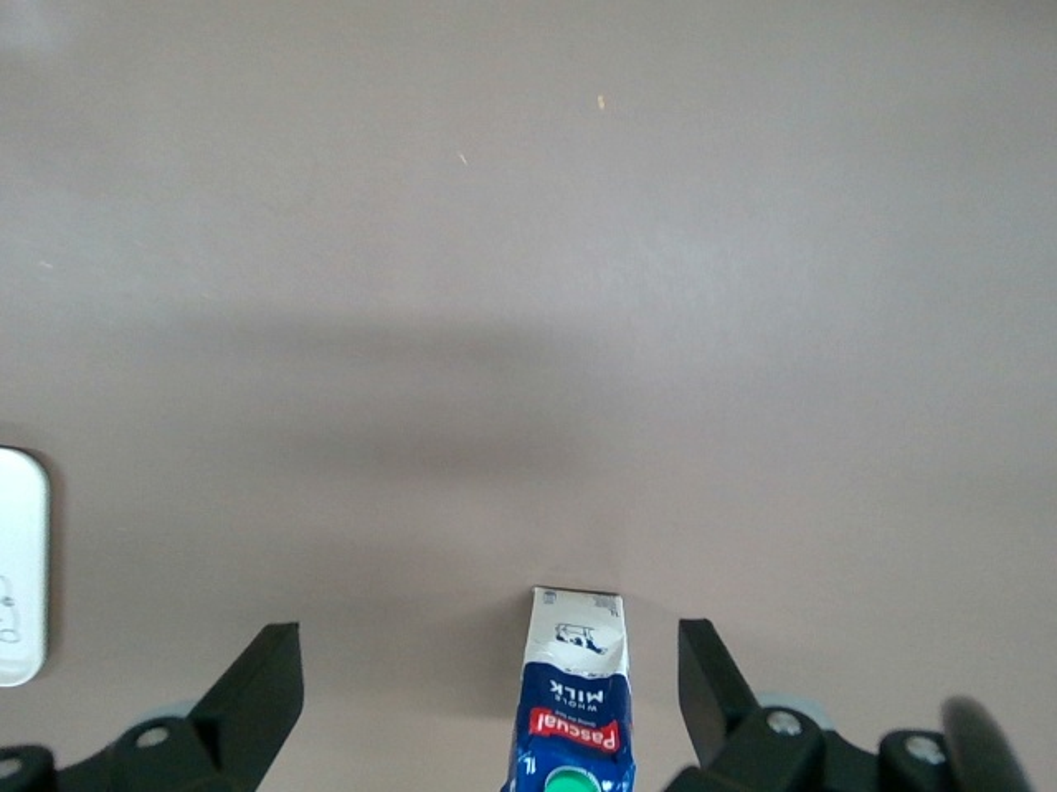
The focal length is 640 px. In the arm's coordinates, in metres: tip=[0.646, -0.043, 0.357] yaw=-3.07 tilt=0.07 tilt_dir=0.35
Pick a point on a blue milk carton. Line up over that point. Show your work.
Blue milk carton: at (573, 710)
Where the gripper would land: (546, 411)
Error right in the picture ≈ 0.022 m
Error up in the picture ≈ -0.169 m
Picture right, in the arm's axes = (cos(yaw), sin(yaw)) = (cos(-3.07), sin(-3.07)) = (-0.997, -0.072)
Picture up, in the arm's axes = (-sin(yaw), cos(yaw)) = (0.072, -0.997)
Move = error right × picture right + error up × picture up = 0.022 × (-0.997, -0.072) + (-0.169) × (0.072, -0.997) = (-0.034, 0.167) m
New position = tip + move = (0.646, -0.043) + (-0.034, 0.167) = (0.612, 0.124) m
Length of the move = √((-0.034)² + 0.167²) = 0.170 m
Lined up before moving (within 0.02 m)? 0.170 ≥ 0.02, so no
